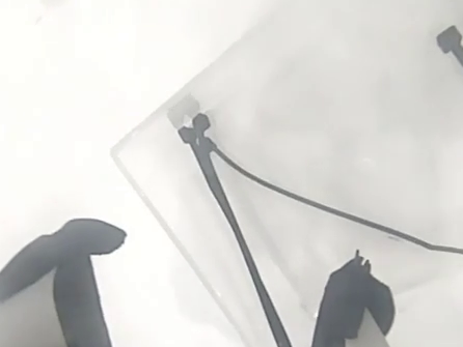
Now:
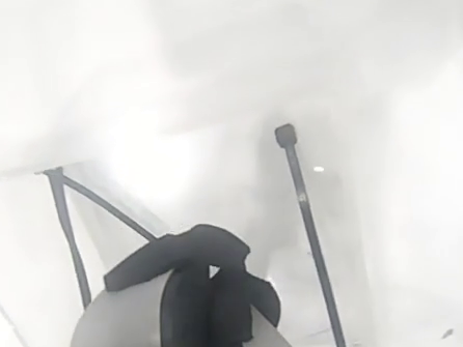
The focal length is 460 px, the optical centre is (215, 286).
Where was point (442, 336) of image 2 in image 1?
out of view
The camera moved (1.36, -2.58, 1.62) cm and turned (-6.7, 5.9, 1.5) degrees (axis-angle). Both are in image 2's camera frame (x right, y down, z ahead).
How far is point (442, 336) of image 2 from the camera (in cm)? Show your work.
Same point in image 1: out of view, so can't triangulate
Depth by eye ~ 14.2 cm
